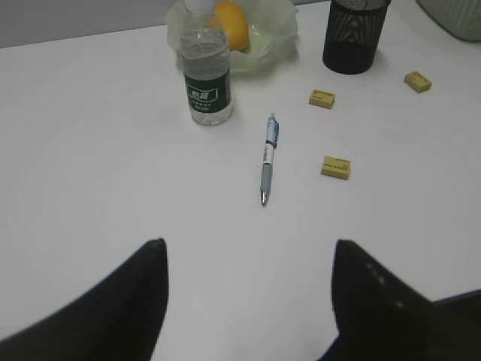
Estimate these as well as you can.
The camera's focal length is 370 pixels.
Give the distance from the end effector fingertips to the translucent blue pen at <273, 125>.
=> Around 38.2 centimeters to the translucent blue pen at <273, 125>.
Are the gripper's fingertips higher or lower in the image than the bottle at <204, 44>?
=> The gripper's fingertips are lower in the image.
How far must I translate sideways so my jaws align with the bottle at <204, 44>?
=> Roughly 4.5 centimeters left for the bottle at <204, 44>.
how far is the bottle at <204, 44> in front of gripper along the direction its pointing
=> About 33.7 centimeters along the axis.
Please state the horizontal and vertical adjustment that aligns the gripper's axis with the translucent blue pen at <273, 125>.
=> In the gripper's own frame, pointing the fingers straight at the translucent blue pen at <273, 125> calls for a shift of 3.8 centimeters right and 4.9 centimeters down.
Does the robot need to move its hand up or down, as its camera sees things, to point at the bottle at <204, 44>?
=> Shift up.
